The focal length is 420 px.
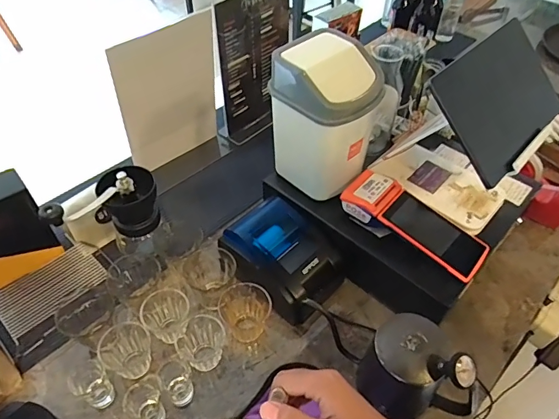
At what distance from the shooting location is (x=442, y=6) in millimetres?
1148

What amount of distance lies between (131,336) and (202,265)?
155mm

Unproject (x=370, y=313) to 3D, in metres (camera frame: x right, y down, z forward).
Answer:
(0.146, 0.167, 0.680)

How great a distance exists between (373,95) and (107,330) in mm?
504

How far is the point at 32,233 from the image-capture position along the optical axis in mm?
684

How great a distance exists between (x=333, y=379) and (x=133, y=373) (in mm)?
340

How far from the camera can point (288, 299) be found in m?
0.624

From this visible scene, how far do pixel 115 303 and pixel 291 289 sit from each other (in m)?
0.263

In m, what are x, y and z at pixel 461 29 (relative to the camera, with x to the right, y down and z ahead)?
(0.557, -0.552, 1.295)

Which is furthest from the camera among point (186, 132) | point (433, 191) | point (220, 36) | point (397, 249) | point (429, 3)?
point (429, 3)

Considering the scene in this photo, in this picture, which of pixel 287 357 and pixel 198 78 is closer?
pixel 287 357

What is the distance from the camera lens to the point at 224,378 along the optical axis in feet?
2.035

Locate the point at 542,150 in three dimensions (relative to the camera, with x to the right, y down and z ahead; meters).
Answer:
(0.544, -0.121, 0.875)

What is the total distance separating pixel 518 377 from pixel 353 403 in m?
0.520

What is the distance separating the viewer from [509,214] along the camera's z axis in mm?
704

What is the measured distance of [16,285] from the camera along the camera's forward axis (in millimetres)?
657

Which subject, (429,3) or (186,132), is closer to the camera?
(186,132)

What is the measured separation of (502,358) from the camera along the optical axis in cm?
63.5

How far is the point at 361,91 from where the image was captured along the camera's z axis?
572mm

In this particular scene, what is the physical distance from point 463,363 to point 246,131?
66.4 centimetres

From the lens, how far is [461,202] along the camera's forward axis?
2.192 feet

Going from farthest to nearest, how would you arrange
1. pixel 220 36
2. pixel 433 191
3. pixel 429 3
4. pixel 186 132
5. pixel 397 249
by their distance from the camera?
pixel 429 3 → pixel 186 132 → pixel 220 36 → pixel 433 191 → pixel 397 249

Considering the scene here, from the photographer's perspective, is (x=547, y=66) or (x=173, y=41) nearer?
(x=173, y=41)
